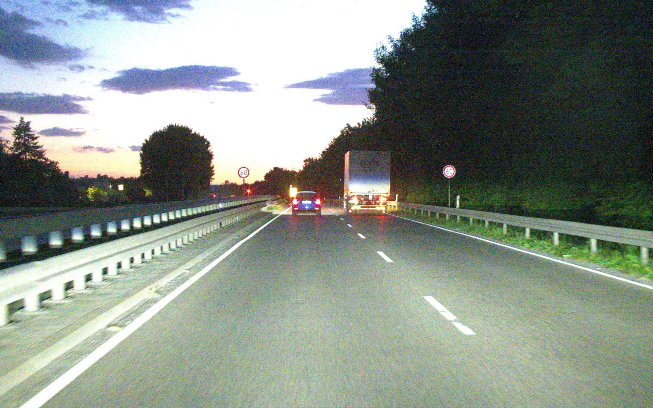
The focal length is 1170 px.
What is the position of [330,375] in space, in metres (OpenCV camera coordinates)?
(0.05, 1.46, 9.73)

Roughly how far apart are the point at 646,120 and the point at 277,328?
66.6 ft

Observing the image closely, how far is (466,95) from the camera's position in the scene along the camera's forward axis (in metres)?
48.5

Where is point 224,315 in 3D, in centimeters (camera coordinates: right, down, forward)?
(-122, 141, 1434)

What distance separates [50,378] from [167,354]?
1.65m

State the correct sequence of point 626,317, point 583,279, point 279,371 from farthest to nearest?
point 583,279 → point 626,317 → point 279,371

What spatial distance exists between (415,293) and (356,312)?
9.11 feet

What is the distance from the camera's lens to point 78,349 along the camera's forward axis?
10781mm

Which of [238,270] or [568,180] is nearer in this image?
[238,270]

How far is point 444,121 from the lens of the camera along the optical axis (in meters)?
51.6

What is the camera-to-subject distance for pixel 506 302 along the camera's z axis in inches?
636

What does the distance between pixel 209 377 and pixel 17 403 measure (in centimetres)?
179

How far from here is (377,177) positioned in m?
70.7

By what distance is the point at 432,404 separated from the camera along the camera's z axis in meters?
8.45

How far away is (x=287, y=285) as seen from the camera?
61.6 feet

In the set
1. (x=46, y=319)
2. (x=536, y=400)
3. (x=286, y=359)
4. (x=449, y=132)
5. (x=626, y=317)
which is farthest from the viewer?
(x=449, y=132)

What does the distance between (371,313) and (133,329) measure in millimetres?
3231

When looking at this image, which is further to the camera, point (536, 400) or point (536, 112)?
point (536, 112)

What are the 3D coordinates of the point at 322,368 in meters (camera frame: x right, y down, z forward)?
(-0.01, 1.44, 10.02)

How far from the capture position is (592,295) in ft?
57.0

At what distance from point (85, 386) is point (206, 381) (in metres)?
0.97

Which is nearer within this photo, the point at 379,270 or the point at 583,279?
the point at 583,279

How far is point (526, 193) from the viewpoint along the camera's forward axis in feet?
180
